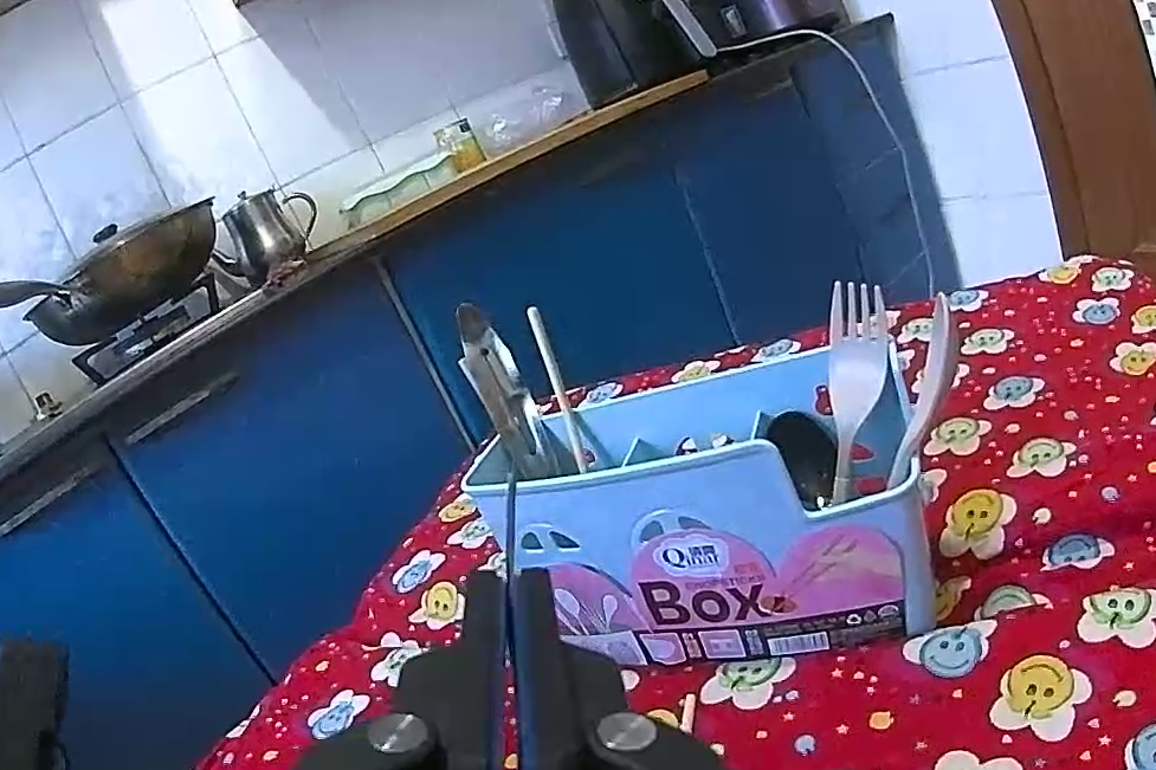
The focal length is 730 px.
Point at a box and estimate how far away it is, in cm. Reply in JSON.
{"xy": [678, 558], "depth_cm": 27.8}
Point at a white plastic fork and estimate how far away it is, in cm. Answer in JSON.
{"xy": [856, 329], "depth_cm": 26.3}
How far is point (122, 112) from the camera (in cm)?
111.0
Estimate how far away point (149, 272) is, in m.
0.88
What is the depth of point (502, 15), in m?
1.41
